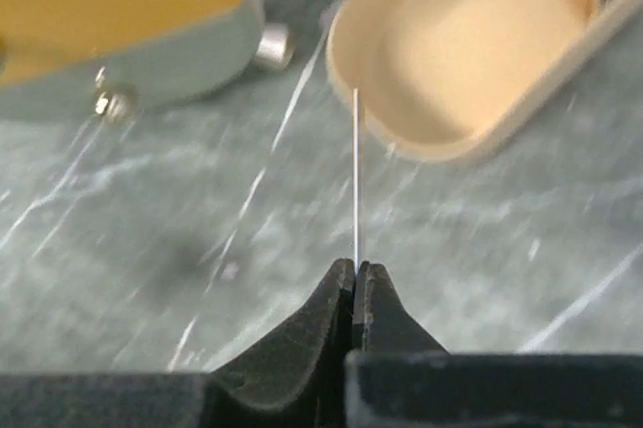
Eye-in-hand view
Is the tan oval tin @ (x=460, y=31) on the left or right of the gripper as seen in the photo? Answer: right
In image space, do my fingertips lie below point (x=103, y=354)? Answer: no
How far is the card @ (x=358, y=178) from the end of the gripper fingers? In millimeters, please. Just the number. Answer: 176
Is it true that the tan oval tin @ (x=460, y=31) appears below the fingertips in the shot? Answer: no
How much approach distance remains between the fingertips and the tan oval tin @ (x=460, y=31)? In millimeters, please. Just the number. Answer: 183
